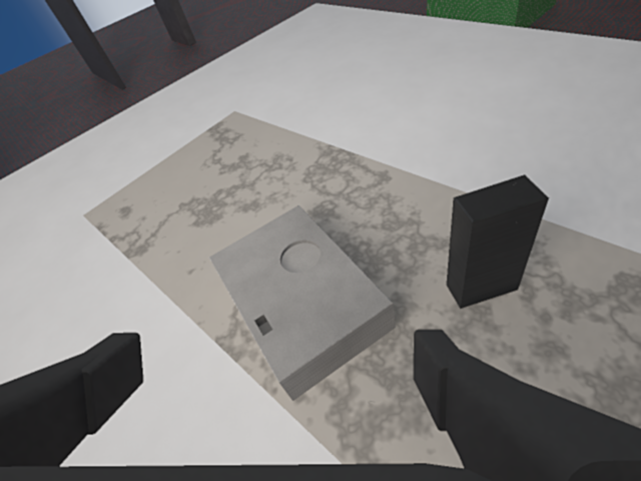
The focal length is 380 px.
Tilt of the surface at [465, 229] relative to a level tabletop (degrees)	90
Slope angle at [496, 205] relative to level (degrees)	0
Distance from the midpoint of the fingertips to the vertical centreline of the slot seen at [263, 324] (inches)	3
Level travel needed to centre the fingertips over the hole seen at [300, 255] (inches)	5
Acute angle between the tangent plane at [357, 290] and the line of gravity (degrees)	90
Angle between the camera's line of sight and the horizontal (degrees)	47
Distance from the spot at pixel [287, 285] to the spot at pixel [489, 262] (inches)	5
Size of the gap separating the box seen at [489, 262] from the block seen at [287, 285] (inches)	2
